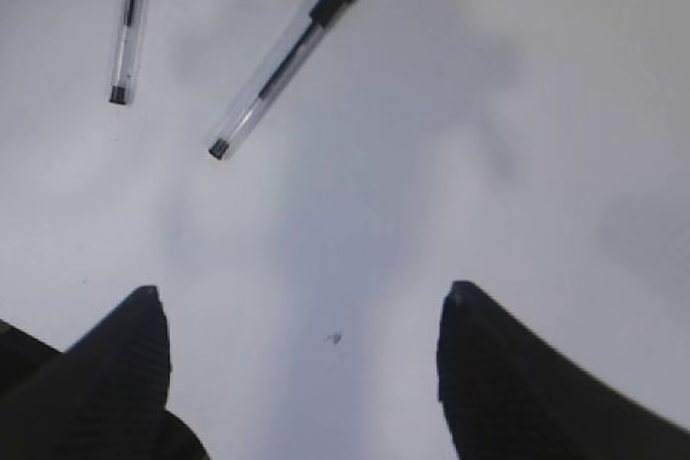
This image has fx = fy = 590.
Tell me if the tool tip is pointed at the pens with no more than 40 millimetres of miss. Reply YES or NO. YES.
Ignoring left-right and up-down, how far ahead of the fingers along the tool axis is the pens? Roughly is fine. 196 millimetres.
